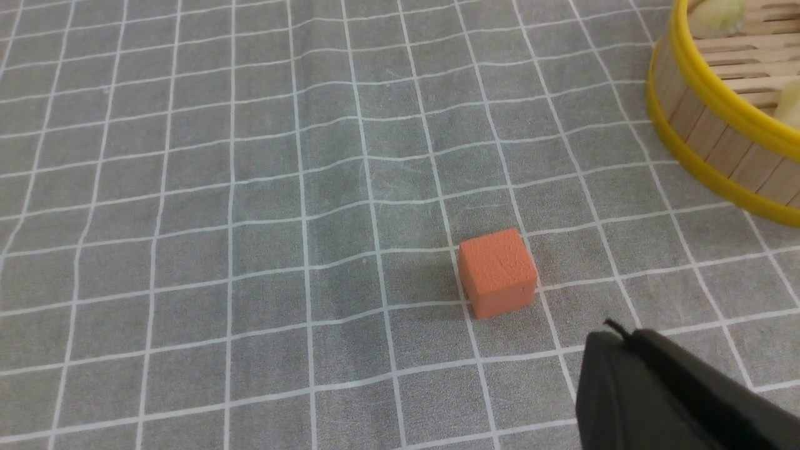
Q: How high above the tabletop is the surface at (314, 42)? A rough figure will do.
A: 0 inches
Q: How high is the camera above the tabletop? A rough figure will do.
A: 12 inches
